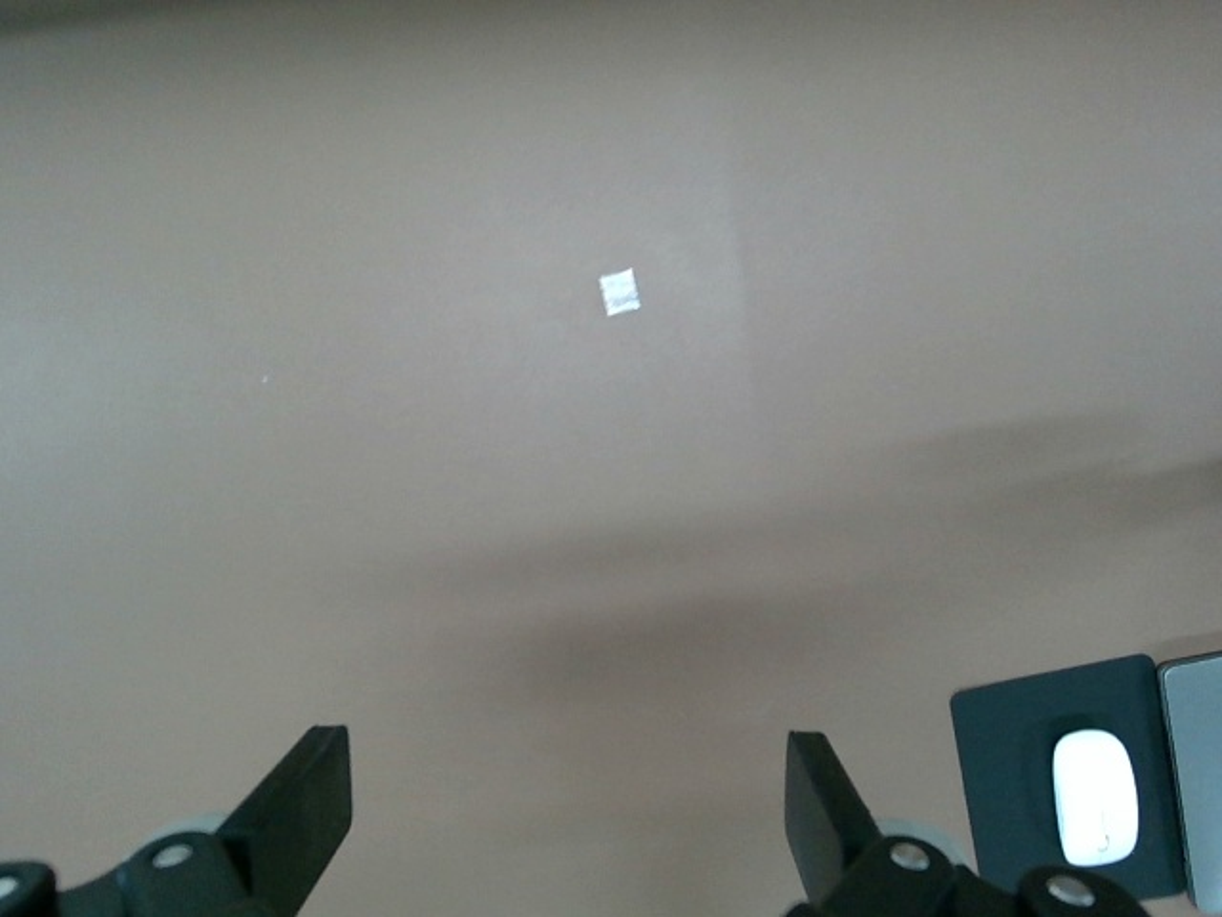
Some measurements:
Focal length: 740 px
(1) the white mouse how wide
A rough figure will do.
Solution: 6 cm
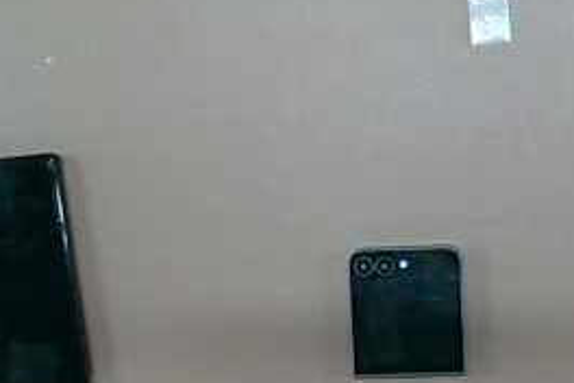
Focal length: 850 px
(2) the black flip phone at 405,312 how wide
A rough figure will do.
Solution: 7 cm
